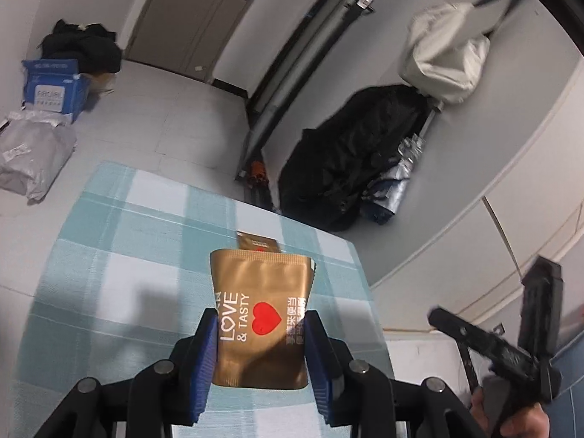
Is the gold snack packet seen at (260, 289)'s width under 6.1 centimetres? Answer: yes
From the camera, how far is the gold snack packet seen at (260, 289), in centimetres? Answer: 11.3 centimetres
